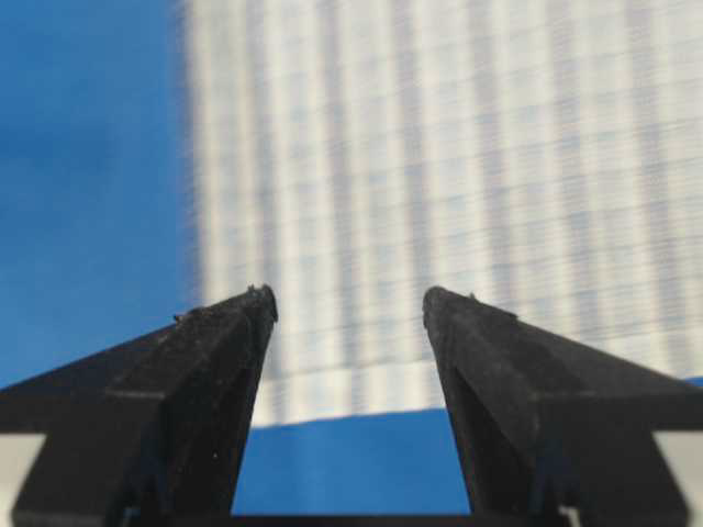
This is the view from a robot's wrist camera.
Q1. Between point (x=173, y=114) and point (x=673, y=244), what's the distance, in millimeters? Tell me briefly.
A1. The vector from point (x=173, y=114) to point (x=673, y=244) has a length of 186 mm.

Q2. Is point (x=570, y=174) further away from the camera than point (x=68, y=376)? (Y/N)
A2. Y.

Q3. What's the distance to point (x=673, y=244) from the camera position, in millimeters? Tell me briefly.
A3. Looking through the camera, point (x=673, y=244) is about 243 mm away.

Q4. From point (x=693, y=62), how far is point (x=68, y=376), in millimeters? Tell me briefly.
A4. The actual distance between point (x=693, y=62) and point (x=68, y=376) is close to 233 mm.

